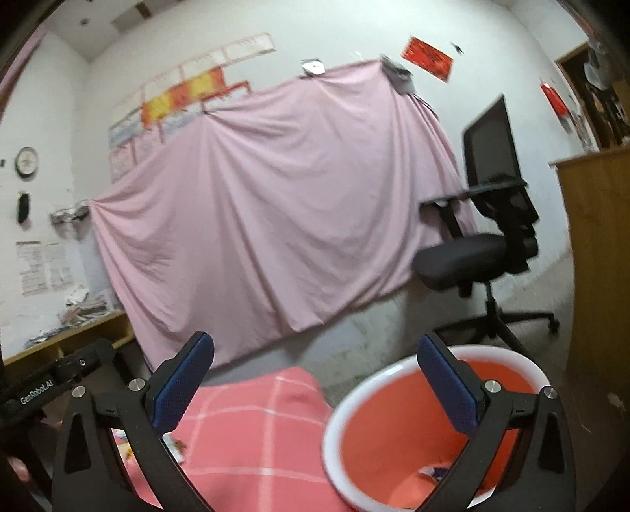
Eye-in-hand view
What distance is pixel x=225, y=164 from the camera at?
(A) 358 cm
(B) 98 cm
(C) 187 cm
B

What distance is pixel x=168, y=184 from the camera at?
(A) 361 cm
(B) 98 cm
(C) 188 cm
(D) 695 cm
B

What distance is pixel x=322, y=167 from the camera at?
(A) 212 cm
(B) 100 cm
B

What distance is pixel x=340, y=165 from the camera at?
(A) 100 cm
(B) 197 cm
A

What distance is pixel x=362, y=346 from the camera at?
(A) 54 cm
(B) 107 cm
B

What distance is pixel x=314, y=385 from the camera at?
(A) 37 cm
(B) 21 cm
A

